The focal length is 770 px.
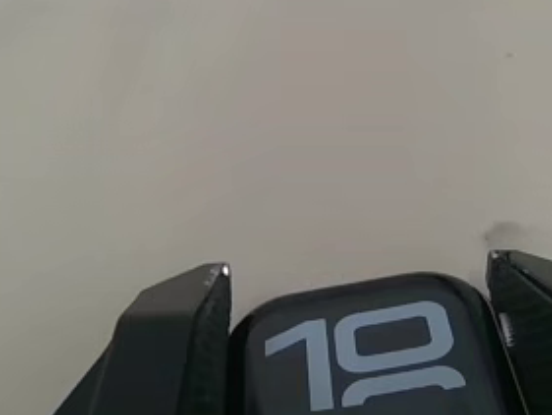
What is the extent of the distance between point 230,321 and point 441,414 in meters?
0.04

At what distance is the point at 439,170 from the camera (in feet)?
0.40

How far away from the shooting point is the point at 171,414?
0.229 ft

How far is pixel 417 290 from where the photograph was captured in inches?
3.84

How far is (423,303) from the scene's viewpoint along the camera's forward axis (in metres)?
0.10

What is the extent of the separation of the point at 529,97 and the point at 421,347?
0.06 meters

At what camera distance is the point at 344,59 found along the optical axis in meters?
0.14

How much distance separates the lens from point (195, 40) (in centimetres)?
15.5

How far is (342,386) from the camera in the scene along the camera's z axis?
3.55 inches

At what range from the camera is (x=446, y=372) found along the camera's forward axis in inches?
3.45

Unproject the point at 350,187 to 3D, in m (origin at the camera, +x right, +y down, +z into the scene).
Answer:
(0.012, -0.003, 0.122)

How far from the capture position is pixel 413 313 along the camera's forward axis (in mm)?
95

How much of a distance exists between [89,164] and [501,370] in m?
0.08

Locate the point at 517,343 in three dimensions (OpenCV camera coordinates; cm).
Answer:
(2.9, 1.6, 9.3)

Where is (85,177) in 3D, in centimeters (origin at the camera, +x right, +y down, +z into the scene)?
(-3.2, -0.5, 13.1)
